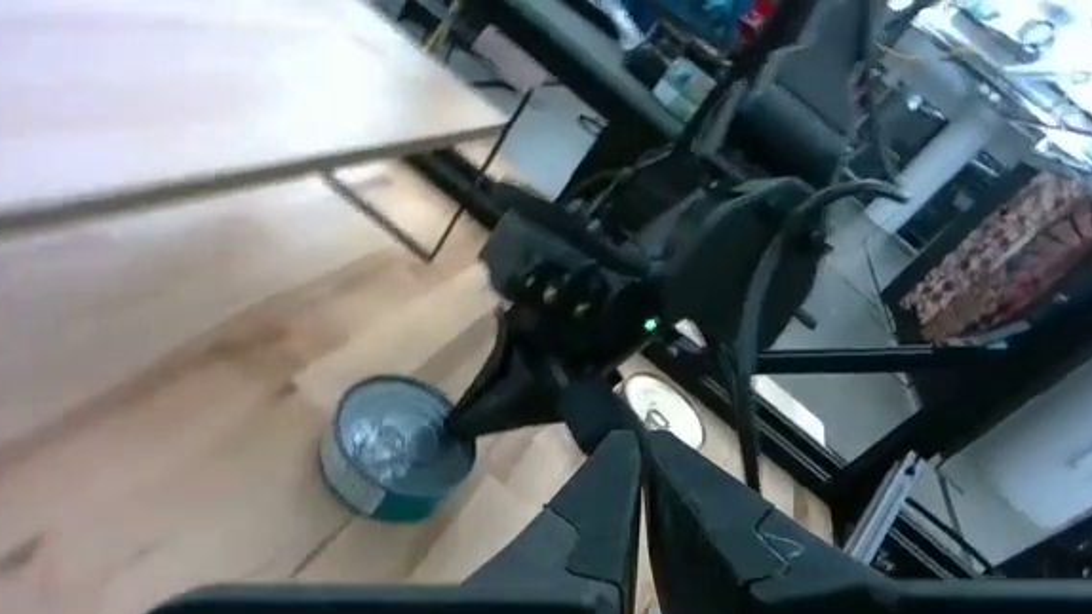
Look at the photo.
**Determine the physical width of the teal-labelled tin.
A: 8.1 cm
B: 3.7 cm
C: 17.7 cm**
A: 8.1 cm

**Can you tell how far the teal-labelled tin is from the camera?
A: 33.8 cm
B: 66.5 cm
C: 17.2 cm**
A: 33.8 cm

